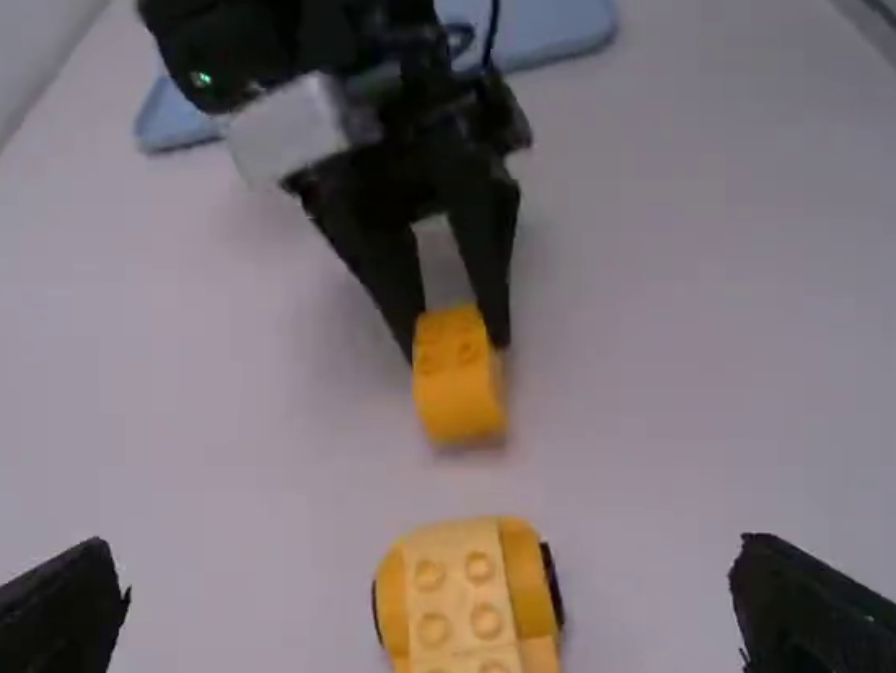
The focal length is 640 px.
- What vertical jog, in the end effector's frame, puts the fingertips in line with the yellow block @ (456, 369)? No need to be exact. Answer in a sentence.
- The up/down offset of the yellow block @ (456, 369) from the tool axis, in the gripper frame, is 5 cm down.
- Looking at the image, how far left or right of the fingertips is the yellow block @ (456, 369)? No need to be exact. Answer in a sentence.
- The side offset from the fingertips to the yellow block @ (456, 369) works out to 1 cm to the right.
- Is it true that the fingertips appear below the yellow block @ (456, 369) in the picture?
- Yes.
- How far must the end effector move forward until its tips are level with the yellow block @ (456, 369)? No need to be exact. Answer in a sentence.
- Depth-wise, along the approach, the yellow block @ (456, 369) lies in front of the fingers by 15 cm.
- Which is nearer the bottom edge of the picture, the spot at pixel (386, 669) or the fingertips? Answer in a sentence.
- The spot at pixel (386, 669) is nearer the bottom of the picture than the fingertips.
